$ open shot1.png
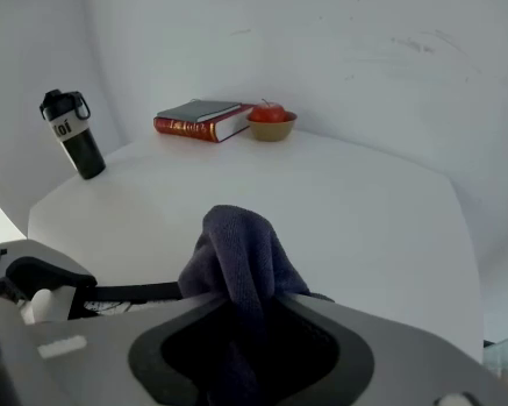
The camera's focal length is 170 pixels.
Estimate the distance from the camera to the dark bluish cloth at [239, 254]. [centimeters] approximately 10.5 cm
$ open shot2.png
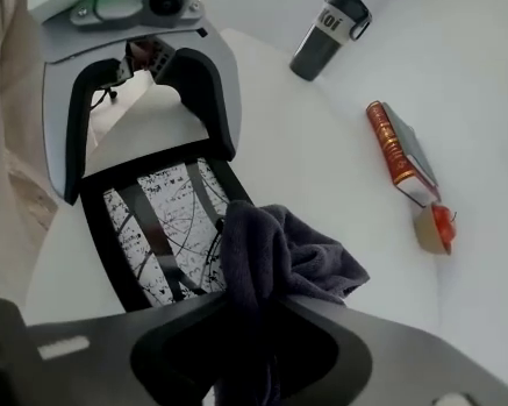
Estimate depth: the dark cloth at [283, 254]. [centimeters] approximately 11.4 cm
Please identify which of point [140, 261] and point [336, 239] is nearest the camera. point [140, 261]
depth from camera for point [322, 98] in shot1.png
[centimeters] approximately 36.6 cm
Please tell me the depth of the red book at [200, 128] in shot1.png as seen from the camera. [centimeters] approximately 39.6 cm
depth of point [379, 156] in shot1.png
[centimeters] approximately 33.1 cm
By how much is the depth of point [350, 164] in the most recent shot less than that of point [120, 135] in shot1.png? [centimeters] 95.5 cm
